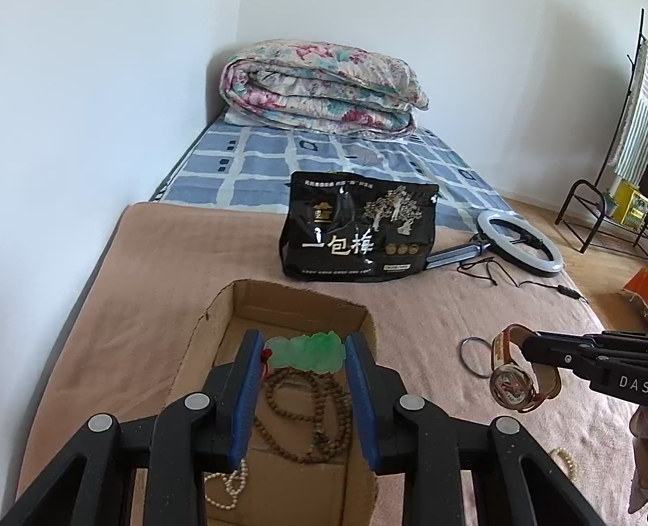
the cardboard box located at (296,295) depth: 36.7 cm
pixel of the green jade pendant: (306,351)
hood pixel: can't see any hood
